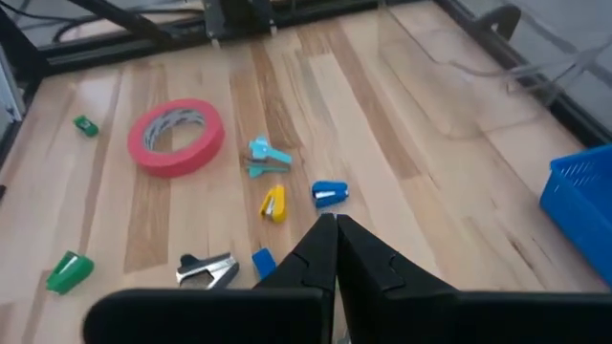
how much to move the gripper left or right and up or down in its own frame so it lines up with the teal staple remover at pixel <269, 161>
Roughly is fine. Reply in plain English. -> To center the teal staple remover at pixel <269, 161> on the tool axis, the gripper moves 6 cm to the left and 6 cm down.
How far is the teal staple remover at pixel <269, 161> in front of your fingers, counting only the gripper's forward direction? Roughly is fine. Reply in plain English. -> The teal staple remover at pixel <269, 161> is 26 cm ahead.
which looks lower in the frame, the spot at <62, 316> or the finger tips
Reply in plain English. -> The spot at <62, 316> is lower in the frame.
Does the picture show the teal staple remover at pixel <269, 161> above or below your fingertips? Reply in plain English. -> In the picture, the teal staple remover at pixel <269, 161> is above the fingertips.
